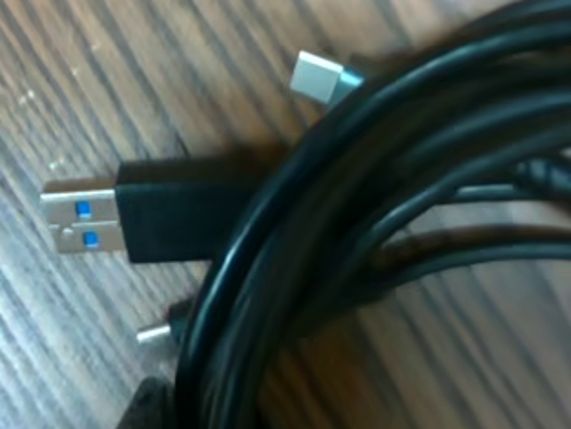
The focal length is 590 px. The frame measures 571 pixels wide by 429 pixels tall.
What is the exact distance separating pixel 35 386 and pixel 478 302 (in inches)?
3.14

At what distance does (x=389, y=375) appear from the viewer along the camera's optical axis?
0.106 metres

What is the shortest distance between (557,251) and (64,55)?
0.089 metres

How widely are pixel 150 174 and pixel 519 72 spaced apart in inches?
2.40

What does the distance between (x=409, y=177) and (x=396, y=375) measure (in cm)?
3.6

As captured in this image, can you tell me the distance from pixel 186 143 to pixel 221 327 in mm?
32

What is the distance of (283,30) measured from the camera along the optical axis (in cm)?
9.9

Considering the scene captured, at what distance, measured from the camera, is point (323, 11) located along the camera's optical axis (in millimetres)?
99

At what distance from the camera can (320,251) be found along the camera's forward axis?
0.299ft

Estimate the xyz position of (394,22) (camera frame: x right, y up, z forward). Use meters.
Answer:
(0.018, 0.032, 0.099)

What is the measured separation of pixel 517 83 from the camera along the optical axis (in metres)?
0.095

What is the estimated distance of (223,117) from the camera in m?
0.100

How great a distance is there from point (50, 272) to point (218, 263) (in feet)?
0.112

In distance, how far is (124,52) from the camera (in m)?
0.099

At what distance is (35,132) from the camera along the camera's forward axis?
10.0cm

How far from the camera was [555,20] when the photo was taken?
9.2 centimetres

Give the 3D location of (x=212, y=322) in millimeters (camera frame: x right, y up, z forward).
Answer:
(-11, -16, 89)

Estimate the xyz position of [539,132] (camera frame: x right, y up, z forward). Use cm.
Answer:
(3.6, 1.2, 9.0)

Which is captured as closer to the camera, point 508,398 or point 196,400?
point 196,400
